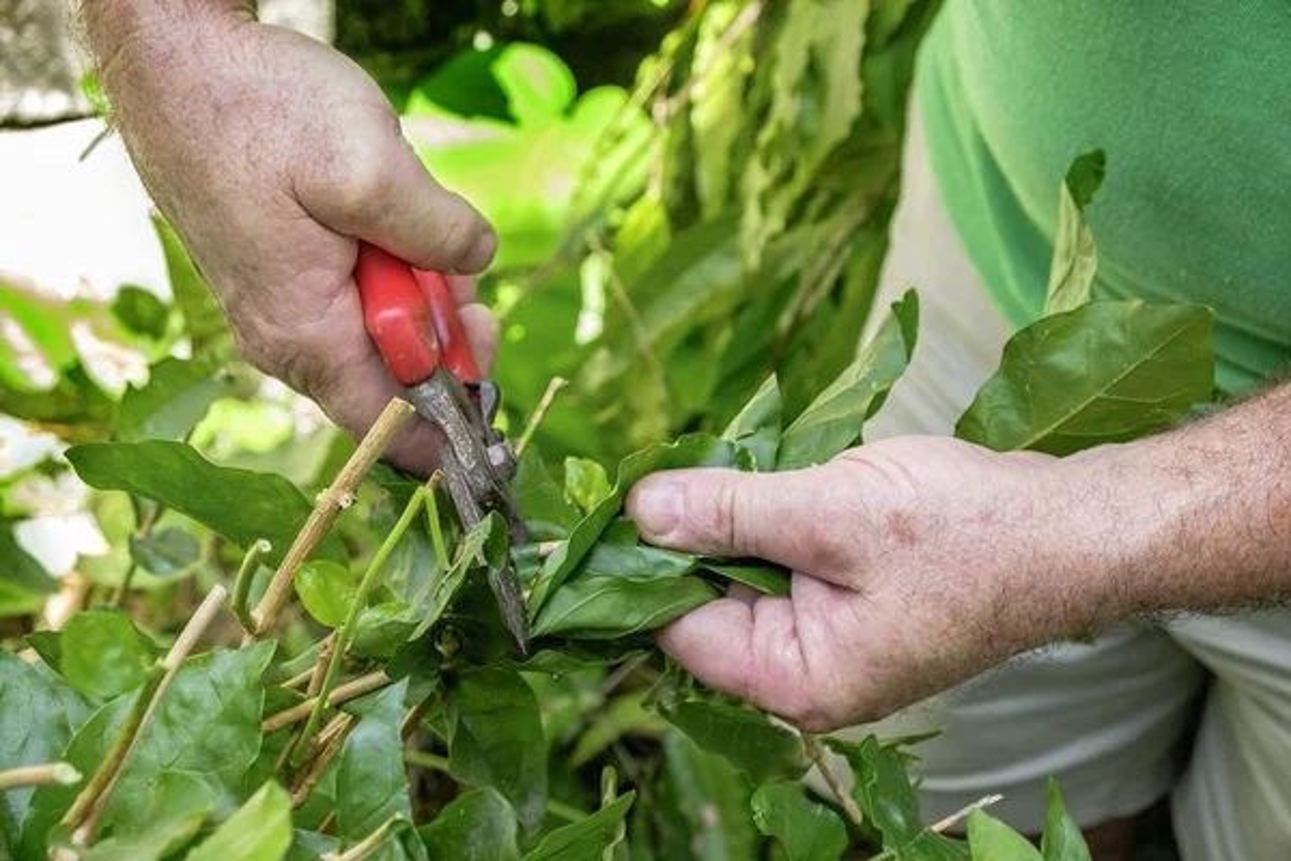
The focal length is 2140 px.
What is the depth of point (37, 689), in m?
0.603
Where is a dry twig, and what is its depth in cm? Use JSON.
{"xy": [138, 724], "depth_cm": 54.9}
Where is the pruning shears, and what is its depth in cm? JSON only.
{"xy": [446, 403], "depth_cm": 69.4}
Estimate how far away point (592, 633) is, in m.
0.660
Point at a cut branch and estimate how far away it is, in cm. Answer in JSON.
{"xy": [353, 618], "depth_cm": 61.2}
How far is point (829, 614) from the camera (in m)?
0.665
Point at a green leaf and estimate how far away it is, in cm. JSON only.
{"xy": [203, 491], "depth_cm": 65.9}
